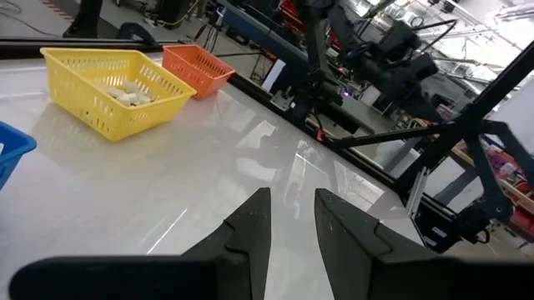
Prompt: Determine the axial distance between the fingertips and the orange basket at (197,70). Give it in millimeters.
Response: 419

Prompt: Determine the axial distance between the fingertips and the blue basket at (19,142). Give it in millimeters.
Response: 72

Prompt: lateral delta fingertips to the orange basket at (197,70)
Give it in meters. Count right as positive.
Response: -0.144

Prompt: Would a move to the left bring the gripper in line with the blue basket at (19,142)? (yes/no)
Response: Yes

